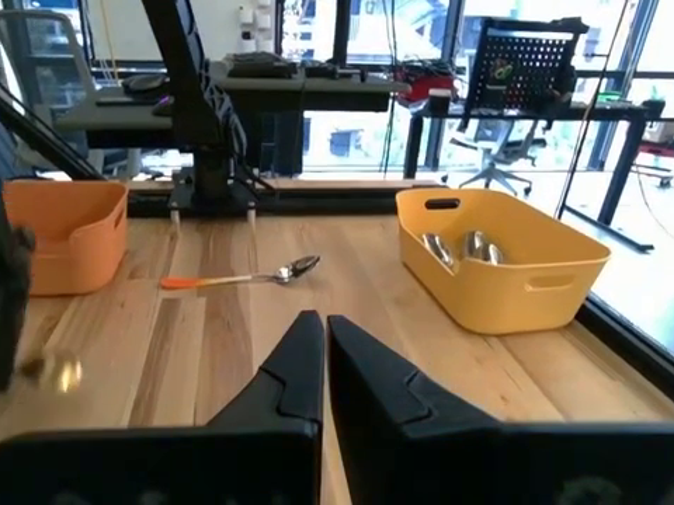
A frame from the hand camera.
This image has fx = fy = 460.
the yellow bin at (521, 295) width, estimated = 210 mm
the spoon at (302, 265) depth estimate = 506 mm
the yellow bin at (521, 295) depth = 390 mm
